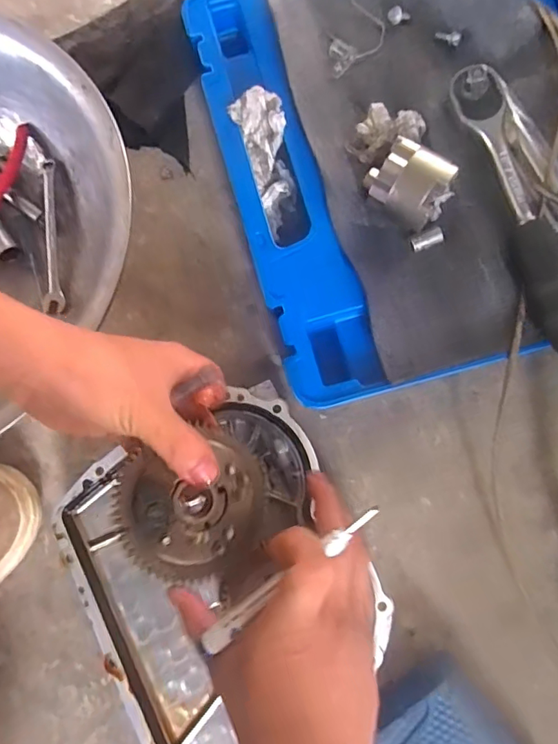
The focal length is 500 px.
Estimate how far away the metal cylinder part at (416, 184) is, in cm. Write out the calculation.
Edge pixels: (372, 167), (437, 219)
Physical size ≈ 6.4 cm
Size in the image = sqrt((437 - 372)^2 + (219 - 167)^2) = 83 px
Distance = focal length * physical size / size in the image = 500 * 6.4 / 83 = 38.6 cm
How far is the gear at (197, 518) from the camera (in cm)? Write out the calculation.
Edge pixels: (201, 426), (201, 580)
Physical size ≈ 9.5 cm
Size in the image = 580 - 426 = 154 px
Distance = focal length * physical size / size in the image = 500 * 9.5 / 154 = 30.8 cm
